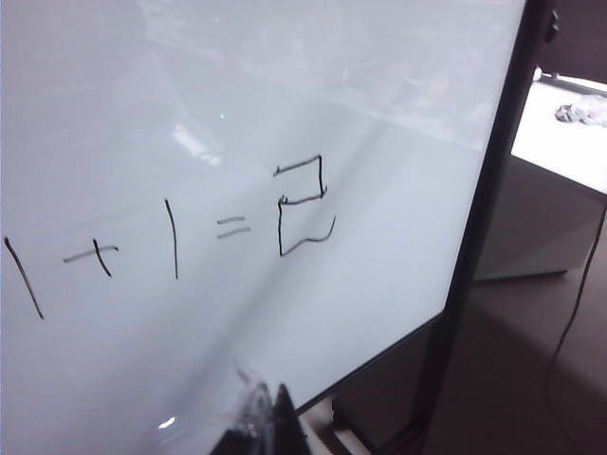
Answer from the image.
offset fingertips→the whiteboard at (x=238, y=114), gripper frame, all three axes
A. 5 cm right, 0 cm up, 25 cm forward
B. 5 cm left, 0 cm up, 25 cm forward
B

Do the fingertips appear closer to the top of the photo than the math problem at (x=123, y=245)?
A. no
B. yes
A

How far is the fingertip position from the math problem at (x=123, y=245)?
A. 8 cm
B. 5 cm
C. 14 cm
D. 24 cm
D

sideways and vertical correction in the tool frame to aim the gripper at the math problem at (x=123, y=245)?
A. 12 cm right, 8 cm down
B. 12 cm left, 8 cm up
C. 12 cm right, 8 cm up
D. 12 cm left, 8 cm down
D

